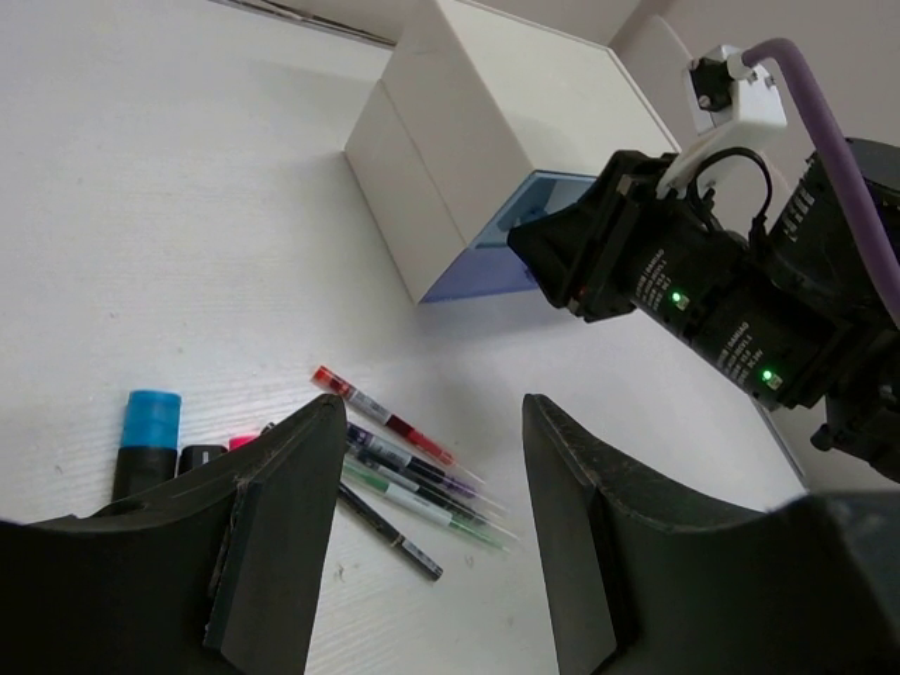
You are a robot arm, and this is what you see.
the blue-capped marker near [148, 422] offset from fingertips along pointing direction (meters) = 0.07
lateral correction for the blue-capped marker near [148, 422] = left
